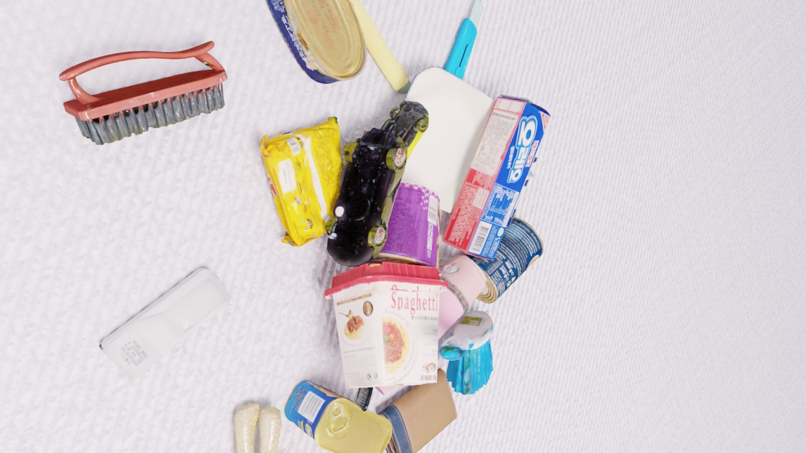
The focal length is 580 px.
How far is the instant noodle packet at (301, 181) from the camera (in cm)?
65.0
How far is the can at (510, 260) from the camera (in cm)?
81.9
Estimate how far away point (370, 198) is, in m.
0.615
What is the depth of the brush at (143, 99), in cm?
53.6
